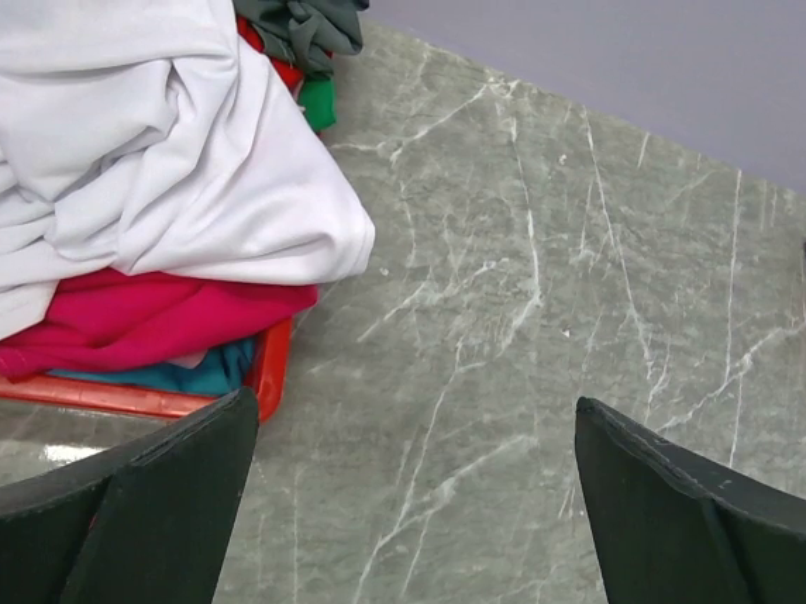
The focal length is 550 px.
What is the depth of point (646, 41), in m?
0.550
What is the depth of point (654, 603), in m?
0.095
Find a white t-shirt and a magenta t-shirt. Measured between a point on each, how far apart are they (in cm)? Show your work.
White t-shirt: at (157, 185), depth ≈ 27.9 cm
Magenta t-shirt: at (114, 317), depth ≈ 28.2 cm
Offset in the image plane ≈ 7.1 cm
Depth offset = 28.2 - 27.9 = 0.3 cm
Straight-line distance = √(offset in the image plane² + depth offset²) = √(7.1² + 0.3²) = 7.1 cm
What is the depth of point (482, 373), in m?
0.459
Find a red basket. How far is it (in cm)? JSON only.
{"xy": [274, 372], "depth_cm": 31.5}
